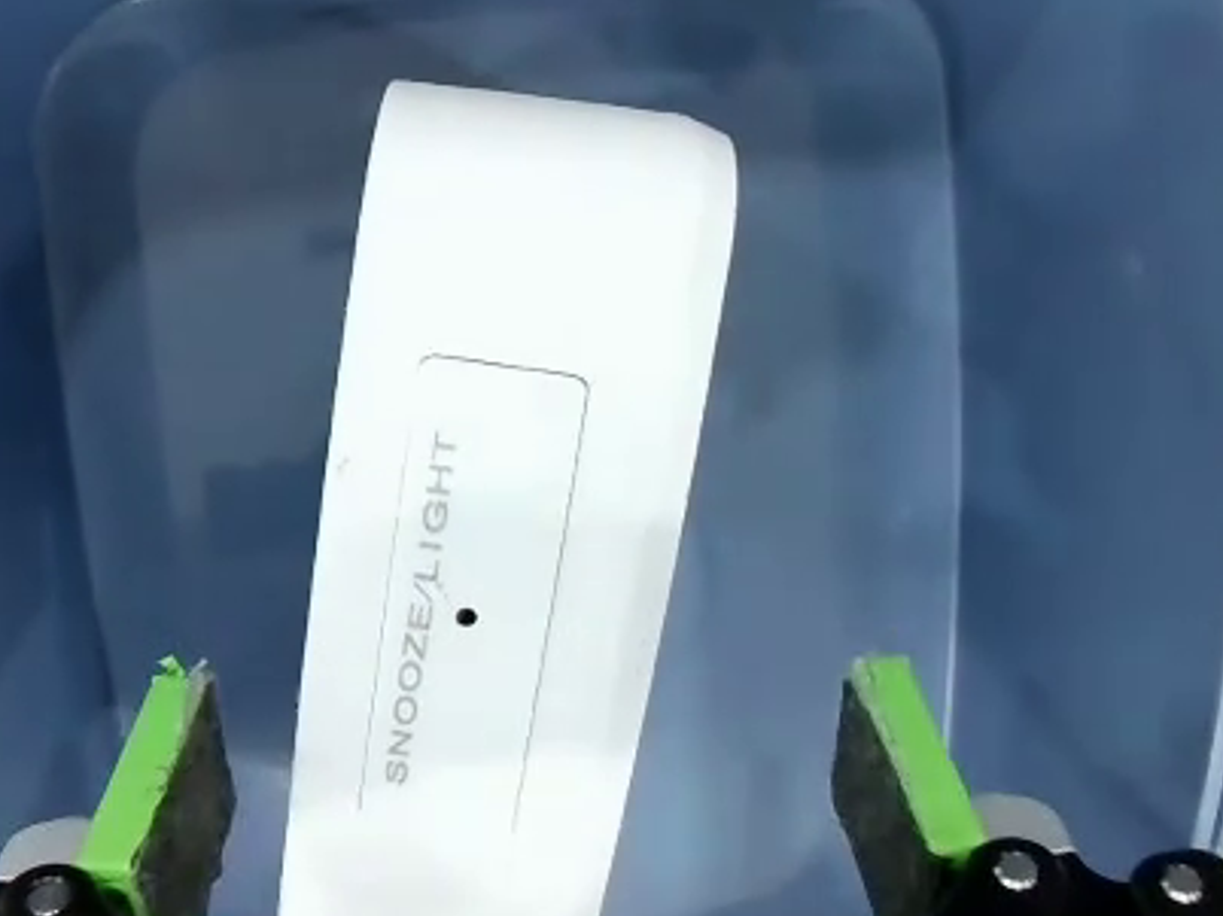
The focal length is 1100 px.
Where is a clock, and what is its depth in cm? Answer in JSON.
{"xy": [500, 555], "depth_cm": 14.2}
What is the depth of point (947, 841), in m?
0.100
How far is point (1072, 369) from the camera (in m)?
0.182
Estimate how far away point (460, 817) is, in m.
0.145
